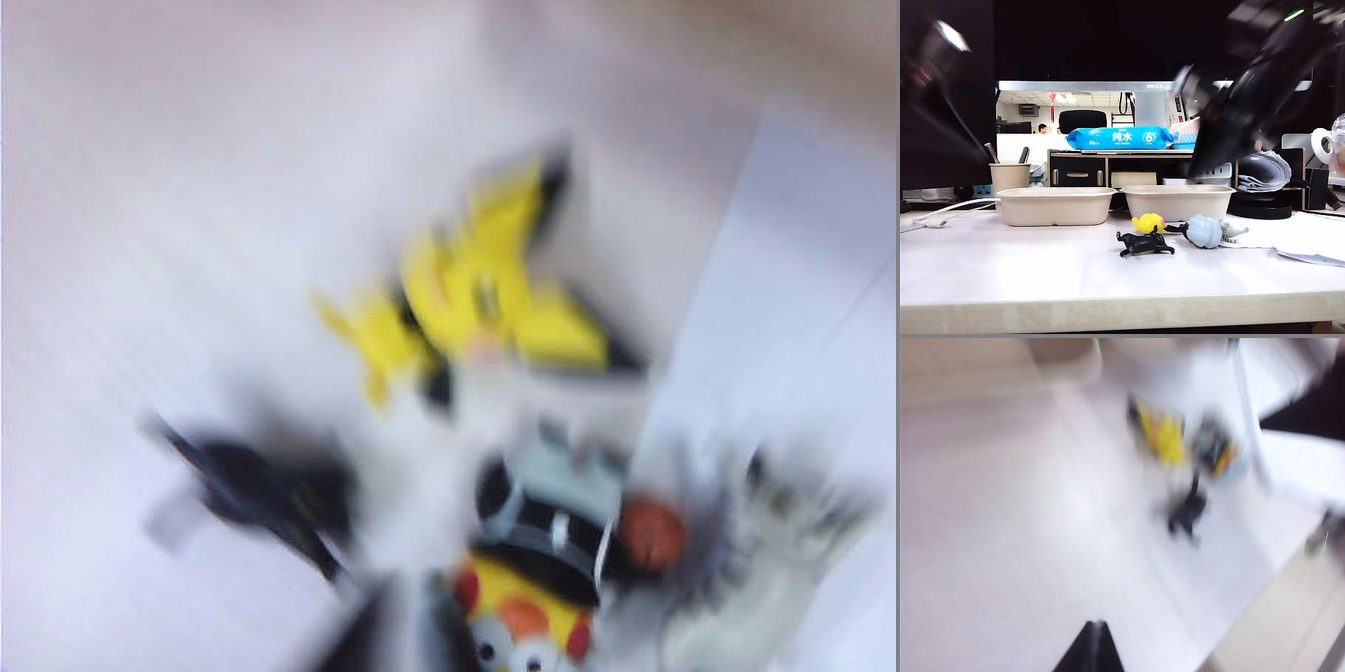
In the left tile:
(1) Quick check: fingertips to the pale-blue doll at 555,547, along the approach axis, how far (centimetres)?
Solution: 3
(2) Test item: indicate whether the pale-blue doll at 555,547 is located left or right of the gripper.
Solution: right
